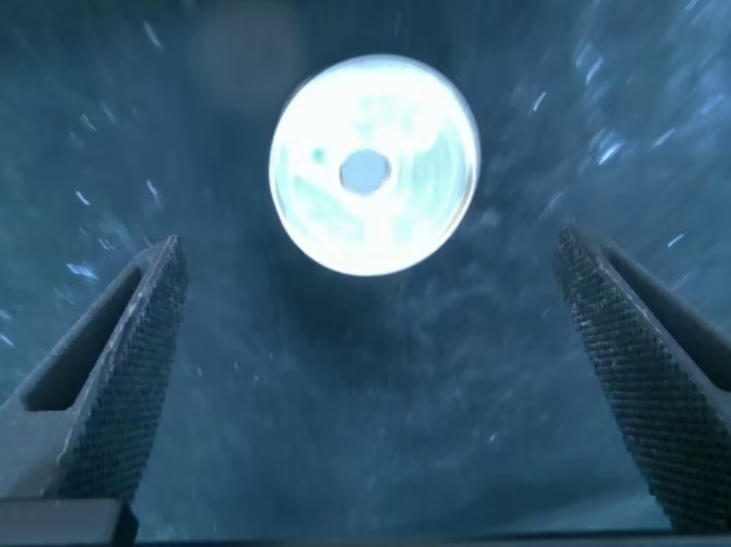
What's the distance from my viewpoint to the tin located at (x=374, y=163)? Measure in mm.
157 mm.
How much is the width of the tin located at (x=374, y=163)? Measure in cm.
6.6 cm.
